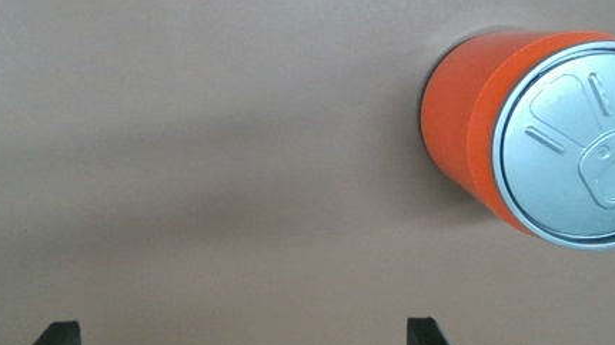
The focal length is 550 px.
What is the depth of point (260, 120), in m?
0.624
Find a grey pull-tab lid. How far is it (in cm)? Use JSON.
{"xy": [600, 134], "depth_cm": 42.4}
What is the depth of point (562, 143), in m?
0.425
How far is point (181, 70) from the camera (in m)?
0.616
